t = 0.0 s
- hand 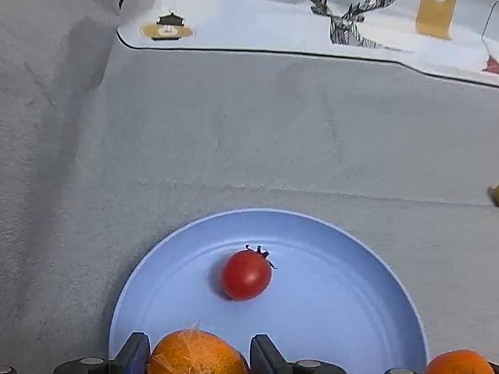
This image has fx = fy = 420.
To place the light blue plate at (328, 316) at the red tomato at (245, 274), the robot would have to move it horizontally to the left in the image.
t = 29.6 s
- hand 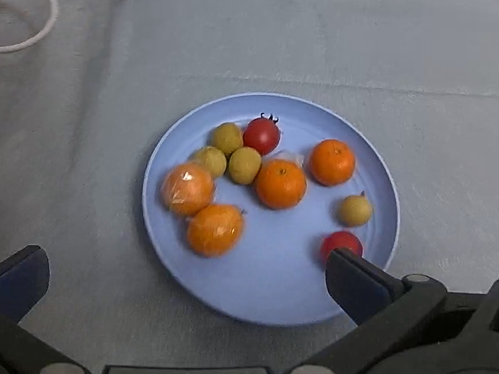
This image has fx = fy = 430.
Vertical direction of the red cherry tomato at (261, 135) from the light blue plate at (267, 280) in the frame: up
